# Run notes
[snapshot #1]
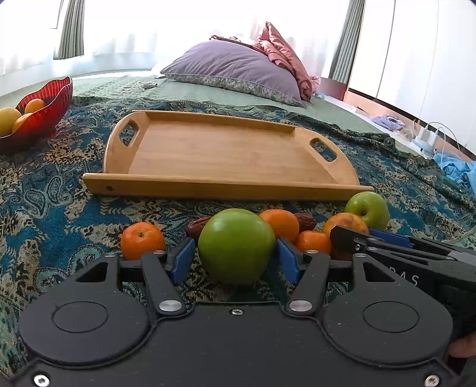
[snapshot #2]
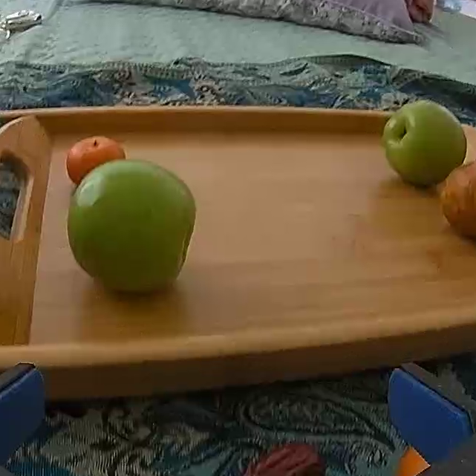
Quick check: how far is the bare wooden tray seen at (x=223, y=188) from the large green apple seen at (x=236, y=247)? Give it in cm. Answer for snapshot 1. 10.1
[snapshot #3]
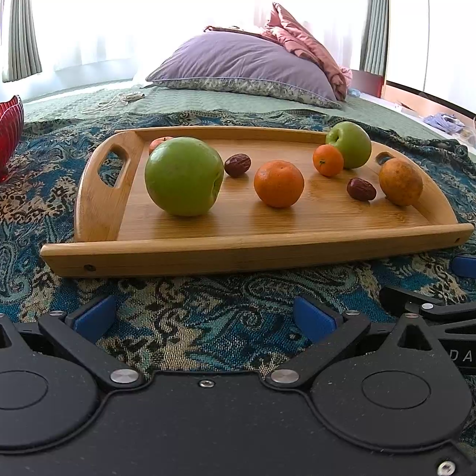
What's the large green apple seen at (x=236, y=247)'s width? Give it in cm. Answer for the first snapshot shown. 5.1
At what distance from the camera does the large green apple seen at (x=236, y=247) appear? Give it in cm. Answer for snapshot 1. 13.7
